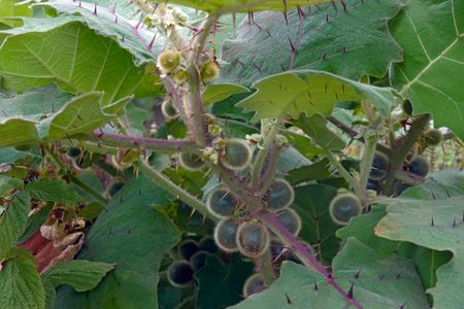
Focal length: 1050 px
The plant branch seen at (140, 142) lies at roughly 43.8 inches from the camera.
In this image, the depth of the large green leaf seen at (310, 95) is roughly 42.9 inches.
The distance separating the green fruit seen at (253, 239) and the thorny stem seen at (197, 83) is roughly 7.1 inches.
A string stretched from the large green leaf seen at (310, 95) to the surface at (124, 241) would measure 11.1 inches.
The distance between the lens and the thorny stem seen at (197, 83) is 42.2 inches.
